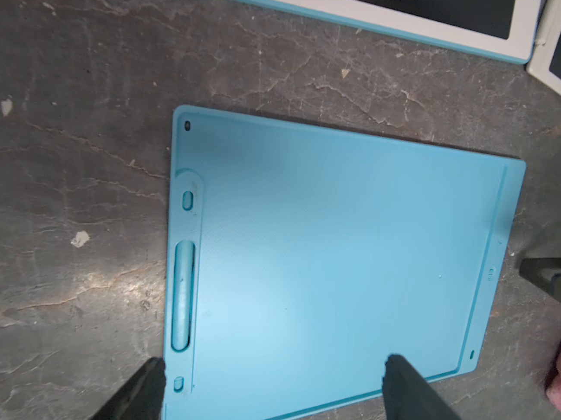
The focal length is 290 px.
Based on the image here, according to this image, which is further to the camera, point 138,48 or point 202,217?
point 202,217

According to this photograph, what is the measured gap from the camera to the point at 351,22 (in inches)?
6.70

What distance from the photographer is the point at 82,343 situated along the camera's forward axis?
148 millimetres

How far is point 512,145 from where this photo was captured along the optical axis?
246 mm

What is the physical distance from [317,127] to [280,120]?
2.3 centimetres

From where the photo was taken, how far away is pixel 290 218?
180mm

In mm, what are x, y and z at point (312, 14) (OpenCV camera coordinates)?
(17, -100, 160)

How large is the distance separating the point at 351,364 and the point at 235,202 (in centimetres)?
15.1

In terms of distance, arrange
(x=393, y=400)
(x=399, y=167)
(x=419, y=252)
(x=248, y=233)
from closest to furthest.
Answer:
(x=393, y=400)
(x=248, y=233)
(x=399, y=167)
(x=419, y=252)

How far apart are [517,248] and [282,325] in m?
0.237

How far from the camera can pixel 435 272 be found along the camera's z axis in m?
0.240

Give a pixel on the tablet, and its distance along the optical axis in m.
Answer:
(326, 264), 0.197 m

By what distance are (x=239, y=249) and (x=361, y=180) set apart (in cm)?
9.0

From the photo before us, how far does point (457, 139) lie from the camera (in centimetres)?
22.1

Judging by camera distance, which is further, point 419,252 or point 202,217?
point 419,252

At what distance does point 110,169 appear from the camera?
0.138m

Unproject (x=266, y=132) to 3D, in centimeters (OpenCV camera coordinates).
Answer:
(-0.8, -4.1, 16.4)

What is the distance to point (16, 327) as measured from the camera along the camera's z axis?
135 millimetres
